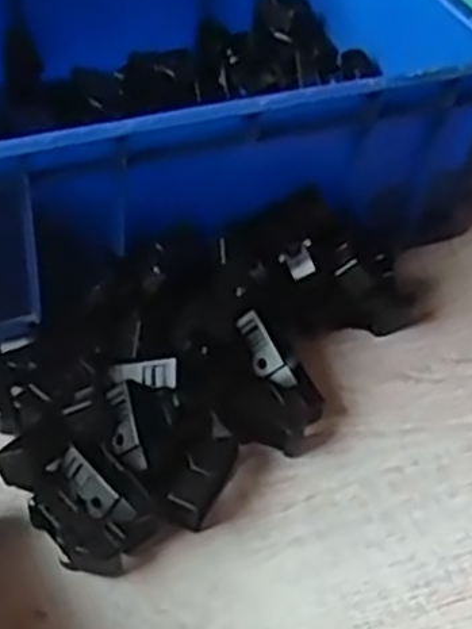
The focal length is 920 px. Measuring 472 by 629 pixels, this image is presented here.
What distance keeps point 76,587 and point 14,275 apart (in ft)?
0.60

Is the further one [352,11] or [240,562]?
[352,11]

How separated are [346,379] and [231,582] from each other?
150 mm

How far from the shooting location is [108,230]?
49.9 centimetres

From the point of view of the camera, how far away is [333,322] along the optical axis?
54.6 cm

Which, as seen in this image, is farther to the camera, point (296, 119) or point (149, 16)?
point (149, 16)

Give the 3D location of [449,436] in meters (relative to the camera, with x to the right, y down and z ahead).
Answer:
(0.116, 0.066, 0.498)

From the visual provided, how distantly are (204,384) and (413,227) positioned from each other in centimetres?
18.9

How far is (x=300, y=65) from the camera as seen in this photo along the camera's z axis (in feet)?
2.21

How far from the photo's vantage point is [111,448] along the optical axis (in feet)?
1.44

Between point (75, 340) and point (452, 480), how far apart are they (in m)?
0.22

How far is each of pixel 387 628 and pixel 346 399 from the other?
0.453 feet

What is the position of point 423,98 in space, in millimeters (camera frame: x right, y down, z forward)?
(103, -118, 523)

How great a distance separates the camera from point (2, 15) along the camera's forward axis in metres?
0.65

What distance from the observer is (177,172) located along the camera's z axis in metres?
0.49

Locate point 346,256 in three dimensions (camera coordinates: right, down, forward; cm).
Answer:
(6.4, -3.3, 54.2)

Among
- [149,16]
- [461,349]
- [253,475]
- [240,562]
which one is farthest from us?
[149,16]

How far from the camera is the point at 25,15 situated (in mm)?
653

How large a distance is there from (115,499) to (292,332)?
0.15 metres

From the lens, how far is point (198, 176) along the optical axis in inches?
19.62

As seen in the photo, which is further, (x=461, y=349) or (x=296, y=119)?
(x=461, y=349)

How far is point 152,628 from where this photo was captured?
402 millimetres

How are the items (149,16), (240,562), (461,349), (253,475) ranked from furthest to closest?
(149,16)
(461,349)
(253,475)
(240,562)
